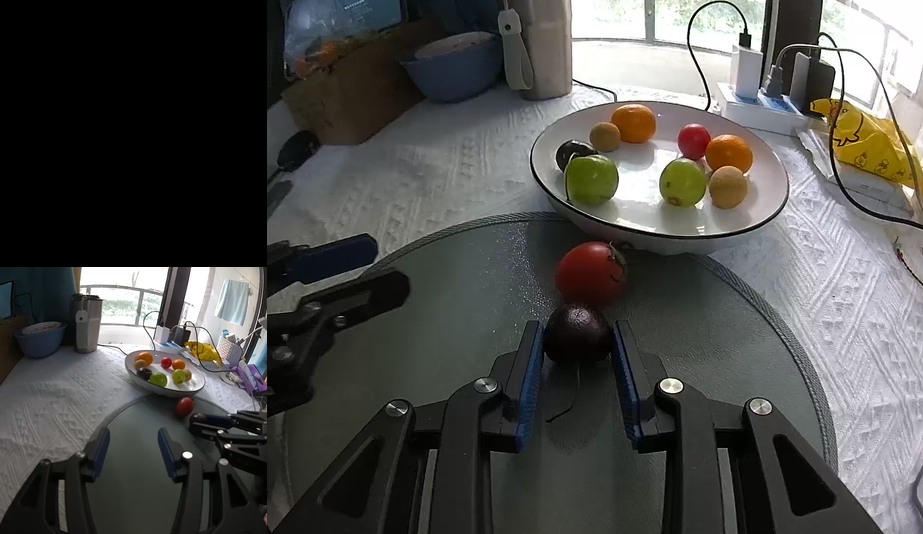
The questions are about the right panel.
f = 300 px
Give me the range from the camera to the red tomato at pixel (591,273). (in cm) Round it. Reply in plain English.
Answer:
In camera coordinates, the red tomato at pixel (591,273) has a depth of 13 centimeters.
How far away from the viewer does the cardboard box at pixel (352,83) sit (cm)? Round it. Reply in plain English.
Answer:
The cardboard box at pixel (352,83) appears at a camera distance of 23 centimeters.
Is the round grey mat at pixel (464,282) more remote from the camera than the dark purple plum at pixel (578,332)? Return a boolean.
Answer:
true
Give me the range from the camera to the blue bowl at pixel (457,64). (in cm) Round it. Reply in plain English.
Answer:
The camera is separated from the blue bowl at pixel (457,64) by 28 centimeters.
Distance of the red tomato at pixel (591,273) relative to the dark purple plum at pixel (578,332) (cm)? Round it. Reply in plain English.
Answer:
The vector from the dark purple plum at pixel (578,332) to the red tomato at pixel (591,273) has a length of 3 centimeters.
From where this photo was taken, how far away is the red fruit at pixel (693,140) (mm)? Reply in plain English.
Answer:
From where the picture was taken, the red fruit at pixel (693,140) is about 201 millimeters away.
